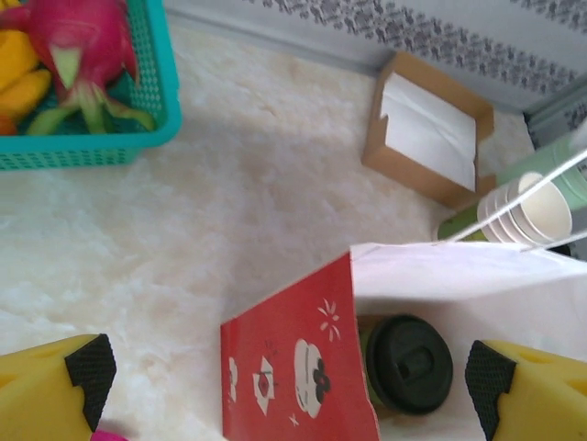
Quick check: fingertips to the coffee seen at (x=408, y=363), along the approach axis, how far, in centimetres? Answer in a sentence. The approach depth from the fingertips to the coffee seen at (x=408, y=363) is about 16.5 cm.
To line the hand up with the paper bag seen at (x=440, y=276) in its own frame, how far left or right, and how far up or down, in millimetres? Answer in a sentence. The alignment correction needed for the paper bag seen at (x=440, y=276) in the gripper frame is 112 mm to the right and 81 mm down.
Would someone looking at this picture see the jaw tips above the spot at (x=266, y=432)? Yes.
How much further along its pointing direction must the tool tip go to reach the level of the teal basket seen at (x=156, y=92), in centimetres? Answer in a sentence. Along the tool axis, the teal basket seen at (x=156, y=92) sits beyond the tool tip by 30.7 cm.
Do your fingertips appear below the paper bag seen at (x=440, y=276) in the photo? Yes.
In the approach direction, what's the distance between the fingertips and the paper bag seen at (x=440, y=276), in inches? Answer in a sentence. The axial distance from the jaws to the paper bag seen at (x=440, y=276) is 6.1 in.
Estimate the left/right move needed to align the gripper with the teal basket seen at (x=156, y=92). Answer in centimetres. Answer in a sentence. The side-to-side move that centers the gripper on the teal basket seen at (x=156, y=92) is 13.3 cm to the left.
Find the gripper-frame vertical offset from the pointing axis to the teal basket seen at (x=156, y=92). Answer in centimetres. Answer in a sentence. For the arm to point straight at the teal basket seen at (x=156, y=92), its up/down shift in the gripper's own frame is 3.2 cm up.
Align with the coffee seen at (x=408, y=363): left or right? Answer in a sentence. To reach the coffee seen at (x=408, y=363), the hand has to go right.
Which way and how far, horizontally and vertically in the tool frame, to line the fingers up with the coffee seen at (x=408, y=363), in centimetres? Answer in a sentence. To line the gripper up with the coffee seen at (x=408, y=363) in its own frame, it should move 10.6 cm to the right and 18.1 cm down.
